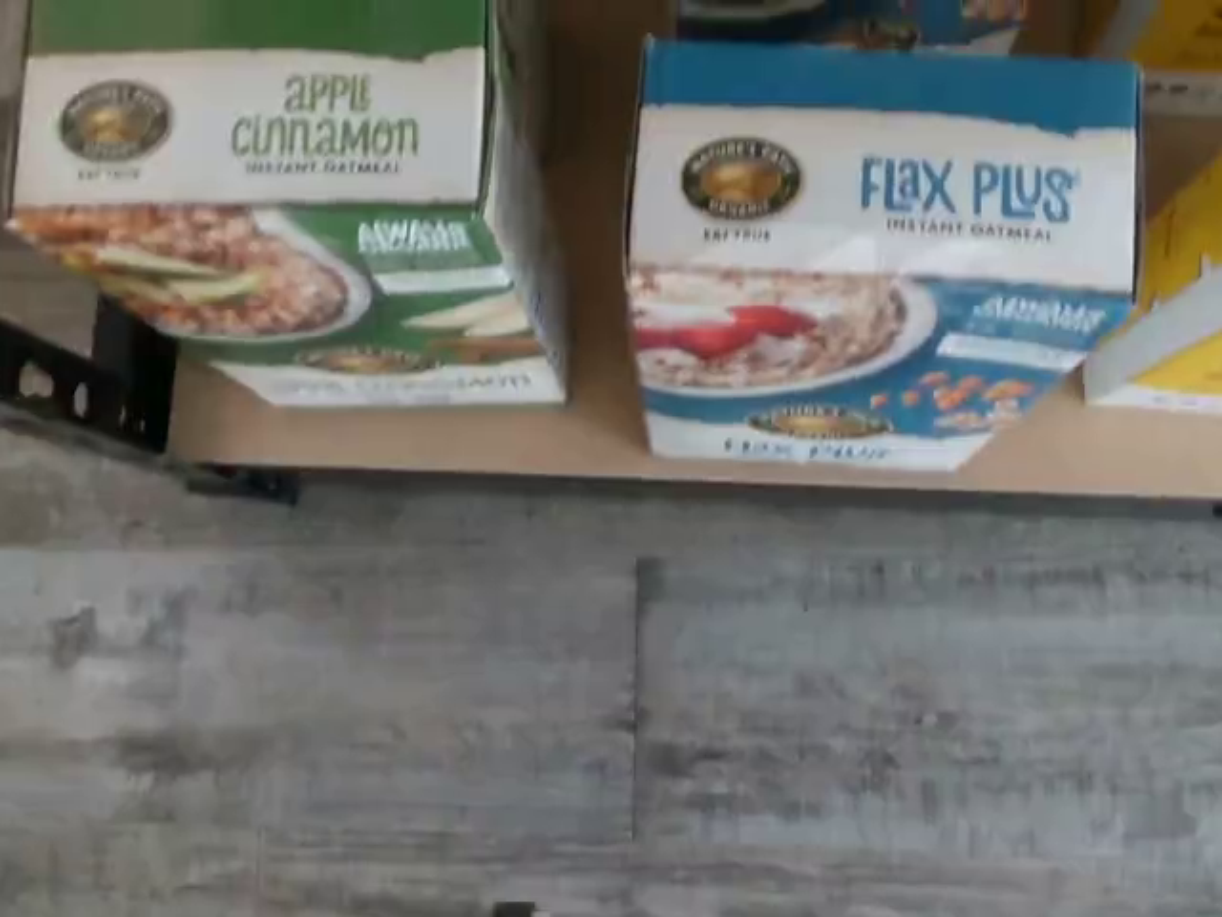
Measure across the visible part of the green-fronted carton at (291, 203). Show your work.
True size ~ 15.0 cm
Edges: (14, 203), (543, 203)
Size in the image = 543 - 14 = 529 px
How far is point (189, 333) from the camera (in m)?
0.380
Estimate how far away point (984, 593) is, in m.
0.542
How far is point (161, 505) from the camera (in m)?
0.577
